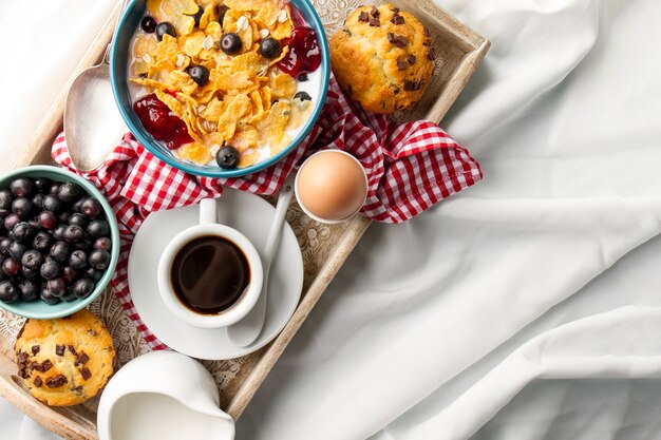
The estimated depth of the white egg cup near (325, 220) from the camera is 0.701 m.
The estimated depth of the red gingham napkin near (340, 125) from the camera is 0.727 m.
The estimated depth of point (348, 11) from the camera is 0.745 m.
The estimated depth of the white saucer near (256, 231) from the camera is 0.733 m.
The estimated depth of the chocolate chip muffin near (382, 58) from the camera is 0.701 m.
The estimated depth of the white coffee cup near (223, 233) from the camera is 0.704 m.
